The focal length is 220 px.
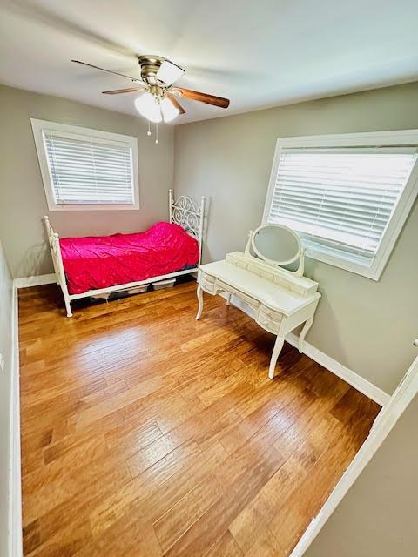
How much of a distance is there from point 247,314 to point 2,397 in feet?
7.51

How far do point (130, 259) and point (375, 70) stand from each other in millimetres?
2661

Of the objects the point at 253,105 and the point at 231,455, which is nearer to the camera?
the point at 231,455

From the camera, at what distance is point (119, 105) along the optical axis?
8.45 feet

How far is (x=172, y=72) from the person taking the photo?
1.28 meters

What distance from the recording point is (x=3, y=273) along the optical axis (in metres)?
2.21

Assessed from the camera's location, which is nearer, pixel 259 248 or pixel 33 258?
pixel 259 248

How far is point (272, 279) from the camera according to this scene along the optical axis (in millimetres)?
2127

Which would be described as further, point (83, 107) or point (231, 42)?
point (83, 107)

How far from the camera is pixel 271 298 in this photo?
182cm

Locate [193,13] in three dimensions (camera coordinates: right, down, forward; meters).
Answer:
(-0.07, -1.18, 0.97)

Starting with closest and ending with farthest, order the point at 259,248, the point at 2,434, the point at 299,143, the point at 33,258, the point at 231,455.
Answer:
the point at 2,434, the point at 231,455, the point at 299,143, the point at 259,248, the point at 33,258

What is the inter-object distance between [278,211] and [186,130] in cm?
206

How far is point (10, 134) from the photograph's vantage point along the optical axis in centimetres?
242

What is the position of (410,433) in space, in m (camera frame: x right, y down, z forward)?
(0.44, 0.34, 0.48)

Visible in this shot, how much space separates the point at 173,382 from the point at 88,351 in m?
0.89

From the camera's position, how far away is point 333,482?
128cm

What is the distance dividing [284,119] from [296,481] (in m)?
2.80

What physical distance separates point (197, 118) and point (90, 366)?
316 cm

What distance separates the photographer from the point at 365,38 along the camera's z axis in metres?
1.00

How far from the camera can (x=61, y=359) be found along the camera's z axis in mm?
1924

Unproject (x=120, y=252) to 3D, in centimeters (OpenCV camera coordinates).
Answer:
(-113, -33, 278)

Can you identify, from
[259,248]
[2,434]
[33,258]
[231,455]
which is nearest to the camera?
[2,434]
